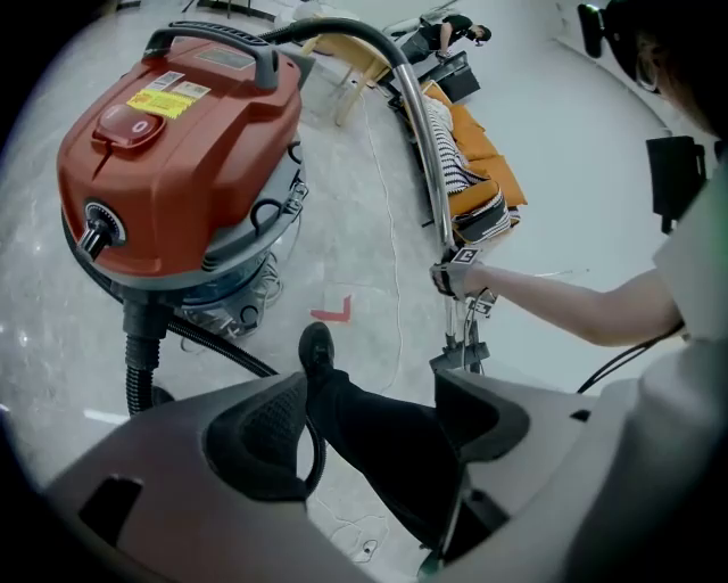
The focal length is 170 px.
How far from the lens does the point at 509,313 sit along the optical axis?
1.19m

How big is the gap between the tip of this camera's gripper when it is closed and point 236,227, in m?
0.18

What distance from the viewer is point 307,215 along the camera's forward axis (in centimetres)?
58.4

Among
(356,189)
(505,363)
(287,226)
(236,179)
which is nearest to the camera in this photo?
(236,179)

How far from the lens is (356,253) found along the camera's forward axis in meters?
0.71

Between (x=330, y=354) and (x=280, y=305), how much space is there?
0.21 metres

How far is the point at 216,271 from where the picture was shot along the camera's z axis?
140 millimetres

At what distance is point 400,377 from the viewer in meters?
0.76

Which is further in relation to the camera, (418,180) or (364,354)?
(418,180)

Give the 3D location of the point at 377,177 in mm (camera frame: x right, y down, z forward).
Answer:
(69, -681, 914)

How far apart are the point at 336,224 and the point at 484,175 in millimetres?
924

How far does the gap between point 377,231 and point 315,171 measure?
39.5cm

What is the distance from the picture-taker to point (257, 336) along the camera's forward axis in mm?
421

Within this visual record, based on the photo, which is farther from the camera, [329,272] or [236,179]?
[329,272]

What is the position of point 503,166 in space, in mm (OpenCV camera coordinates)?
(1136, -1028, 1002)

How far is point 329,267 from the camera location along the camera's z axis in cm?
61.2

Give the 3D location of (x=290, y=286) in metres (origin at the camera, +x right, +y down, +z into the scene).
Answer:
(-0.232, -0.015, 0.508)

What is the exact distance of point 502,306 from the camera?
4.075ft

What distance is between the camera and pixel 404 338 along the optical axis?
2.692ft

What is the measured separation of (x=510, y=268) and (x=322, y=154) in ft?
5.22

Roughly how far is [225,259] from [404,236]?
3.149ft

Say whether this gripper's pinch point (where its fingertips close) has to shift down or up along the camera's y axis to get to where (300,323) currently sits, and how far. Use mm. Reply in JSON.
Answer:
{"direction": "down", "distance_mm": 48}

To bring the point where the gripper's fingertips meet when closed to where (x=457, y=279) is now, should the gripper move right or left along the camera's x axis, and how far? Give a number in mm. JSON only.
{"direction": "right", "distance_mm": 192}

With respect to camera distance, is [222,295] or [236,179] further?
[222,295]

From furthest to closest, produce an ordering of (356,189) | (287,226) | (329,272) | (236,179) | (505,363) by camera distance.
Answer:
1. (505,363)
2. (356,189)
3. (329,272)
4. (287,226)
5. (236,179)

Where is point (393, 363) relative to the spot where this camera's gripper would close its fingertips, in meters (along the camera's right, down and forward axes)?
(0.117, 0.277, 0.632)

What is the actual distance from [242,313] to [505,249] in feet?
5.87
